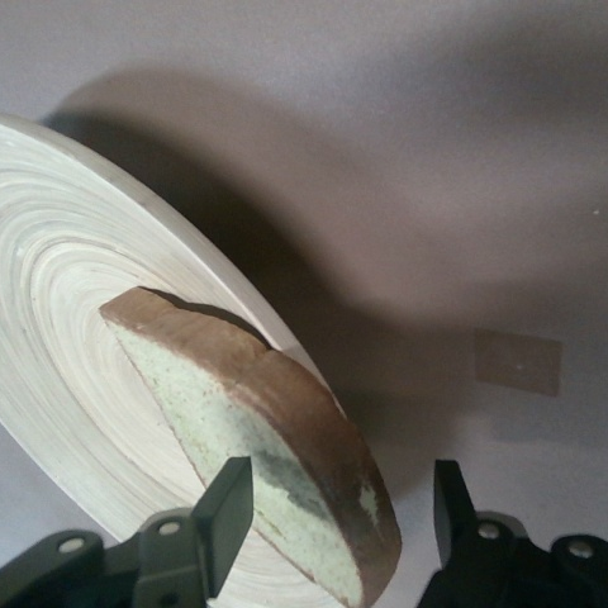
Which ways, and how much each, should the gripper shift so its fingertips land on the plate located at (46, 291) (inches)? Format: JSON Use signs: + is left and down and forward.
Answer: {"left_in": 6.5, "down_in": -2.2, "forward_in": 4.0}
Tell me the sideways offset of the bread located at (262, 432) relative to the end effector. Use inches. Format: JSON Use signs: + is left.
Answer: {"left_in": 0.9}
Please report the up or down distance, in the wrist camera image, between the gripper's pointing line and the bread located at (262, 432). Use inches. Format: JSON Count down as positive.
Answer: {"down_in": -1.0}
